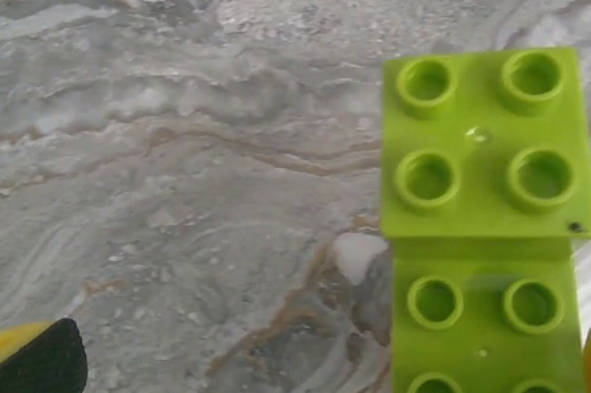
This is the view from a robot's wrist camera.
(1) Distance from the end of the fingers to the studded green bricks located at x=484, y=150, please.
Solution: 4.5 cm
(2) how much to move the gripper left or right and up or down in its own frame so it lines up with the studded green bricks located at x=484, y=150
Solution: 2.6 cm to the right and 3.4 cm up
